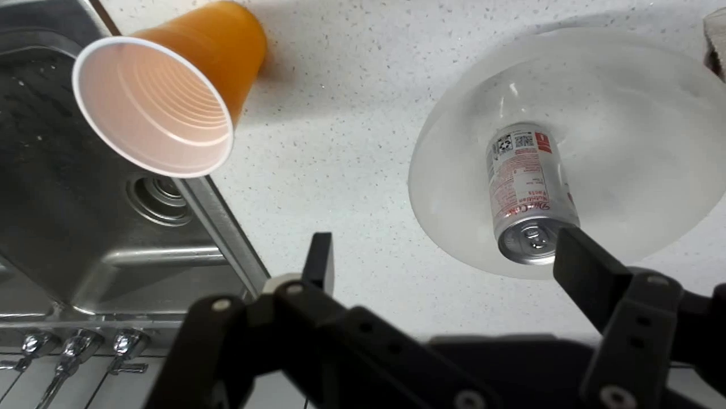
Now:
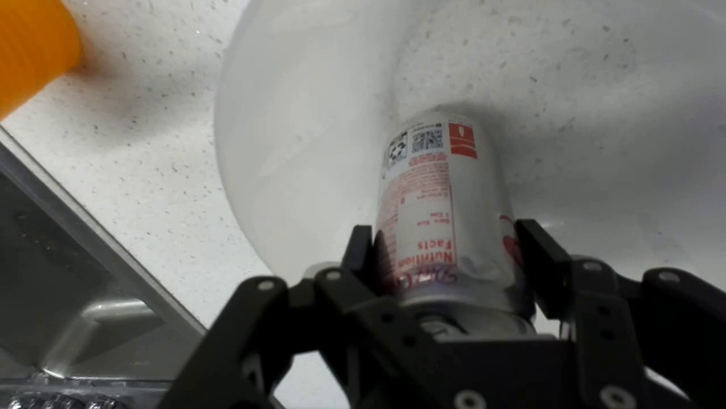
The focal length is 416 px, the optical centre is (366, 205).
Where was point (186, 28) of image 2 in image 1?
[347, 59]
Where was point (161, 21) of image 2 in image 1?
[331, 52]
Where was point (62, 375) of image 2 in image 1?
[92, 311]
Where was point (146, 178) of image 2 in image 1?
[268, 148]
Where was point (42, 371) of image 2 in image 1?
[71, 308]
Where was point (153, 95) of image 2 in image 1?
[302, 95]
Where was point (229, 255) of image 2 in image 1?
[310, 209]
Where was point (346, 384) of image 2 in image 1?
on the gripper
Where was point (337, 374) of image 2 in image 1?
on the gripper
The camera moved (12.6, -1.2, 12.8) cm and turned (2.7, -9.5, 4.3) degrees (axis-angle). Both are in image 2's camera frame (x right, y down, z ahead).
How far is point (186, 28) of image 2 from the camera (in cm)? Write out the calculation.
Same point in image 1: (347, 59)
Lens distortion: small
With the camera's turn undone = (347, 59) rotated by (-2.7, 9.5, -4.3) degrees = (406, 79)
Disparity in x = 406 − 186 = 220 px
Pixels from centre = 406 − 366 = 40 px
Depth = (focal length × move right − pixels from centre × move ahead) / disparity = (416 × 12.6 − 40 × 12.8) / 220 = (5241.6 − 512) / 220 = 4729.6 / 220 = 21.5 cm
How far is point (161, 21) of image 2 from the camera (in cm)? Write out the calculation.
Same point in image 1: (331, 52)
Lens distortion: small
With the camera's turn undone = (331, 52) rotated by (-2.7, 9.5, -4.3) degrees = (390, 75)
Disparity in x = 390 − 161 = 229 px
Pixels from centre = 390 − 366 = 24 px
Depth = (focal length × move right − pixels from centre × move ahead) / disparity = (416 × 12.6 − 24 × 12.8) / 229 = (5241.6 − 307.2) / 229 = 4934.4 / 229 = 21.5 cm
